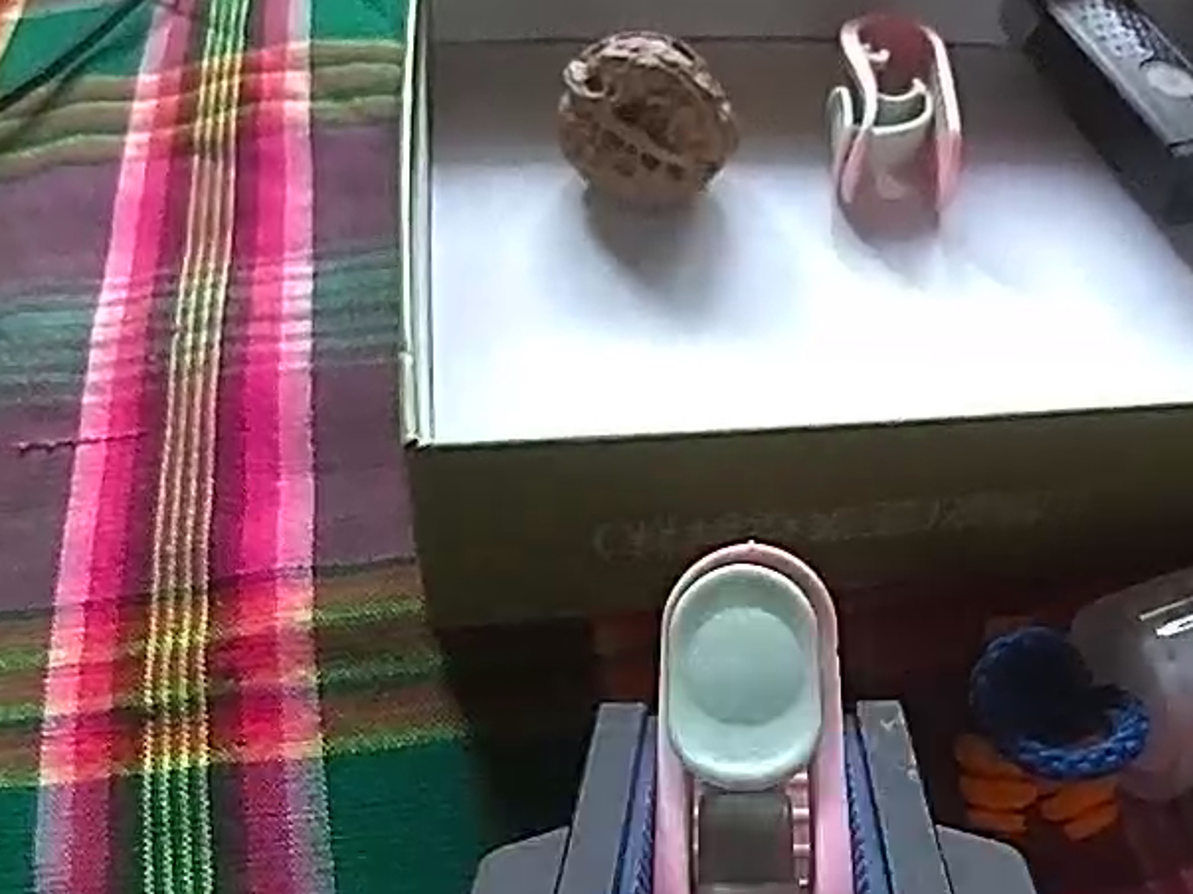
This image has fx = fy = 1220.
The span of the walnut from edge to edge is 3cm.
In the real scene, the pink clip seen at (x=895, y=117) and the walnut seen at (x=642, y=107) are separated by 5cm, point to point.
